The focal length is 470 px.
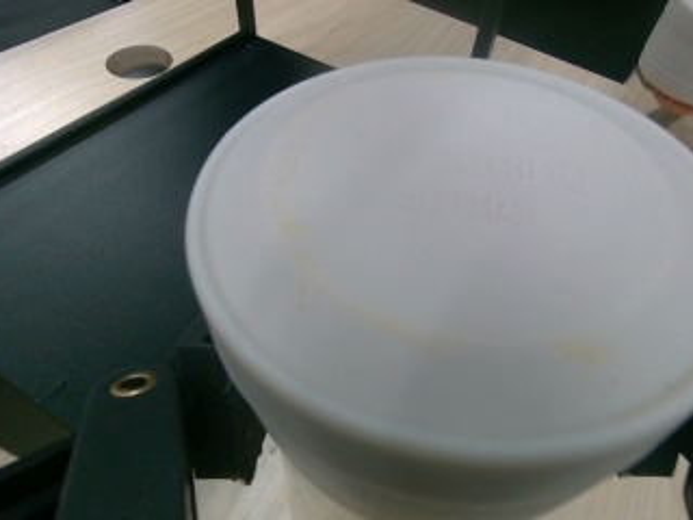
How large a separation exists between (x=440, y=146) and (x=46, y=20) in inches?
37.88

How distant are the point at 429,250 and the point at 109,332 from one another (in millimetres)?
199

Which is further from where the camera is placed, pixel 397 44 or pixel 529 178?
pixel 397 44

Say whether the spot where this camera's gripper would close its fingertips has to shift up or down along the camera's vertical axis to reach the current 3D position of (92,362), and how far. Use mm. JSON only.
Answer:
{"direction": "down", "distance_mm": 38}

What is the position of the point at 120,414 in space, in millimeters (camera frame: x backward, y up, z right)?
(-75, -24, -35)

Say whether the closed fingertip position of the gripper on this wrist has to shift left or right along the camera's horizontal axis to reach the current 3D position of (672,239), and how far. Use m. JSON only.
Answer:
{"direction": "right", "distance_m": 0.035}

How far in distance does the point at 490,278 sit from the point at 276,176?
0.039 meters

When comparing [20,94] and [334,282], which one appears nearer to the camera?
[334,282]

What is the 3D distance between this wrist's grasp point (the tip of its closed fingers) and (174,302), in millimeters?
160

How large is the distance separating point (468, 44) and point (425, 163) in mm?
394

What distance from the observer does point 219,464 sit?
92mm

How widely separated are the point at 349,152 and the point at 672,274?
0.181ft

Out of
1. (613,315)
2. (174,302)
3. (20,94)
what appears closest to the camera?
(613,315)

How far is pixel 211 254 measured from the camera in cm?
7.1

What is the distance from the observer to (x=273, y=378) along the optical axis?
6.0 centimetres

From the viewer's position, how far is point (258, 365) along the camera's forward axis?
6.1 cm

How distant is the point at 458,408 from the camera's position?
0.186ft

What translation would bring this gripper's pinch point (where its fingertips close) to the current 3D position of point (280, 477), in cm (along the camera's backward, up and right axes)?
(-7.9, -8.1, -4.3)

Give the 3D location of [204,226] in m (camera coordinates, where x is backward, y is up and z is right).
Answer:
(-0.074, 0.005, -0.022)

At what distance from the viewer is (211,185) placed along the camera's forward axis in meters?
0.079

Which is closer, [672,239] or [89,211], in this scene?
[672,239]

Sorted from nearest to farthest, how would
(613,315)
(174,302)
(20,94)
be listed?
(613,315) < (174,302) < (20,94)

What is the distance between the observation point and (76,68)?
0.366 metres

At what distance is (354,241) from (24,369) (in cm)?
20.3

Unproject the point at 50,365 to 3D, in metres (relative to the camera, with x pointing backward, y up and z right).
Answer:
(-0.212, -0.046, -0.129)

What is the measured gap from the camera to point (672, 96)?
0.707 ft

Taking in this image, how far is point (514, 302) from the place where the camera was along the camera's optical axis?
0.213 ft
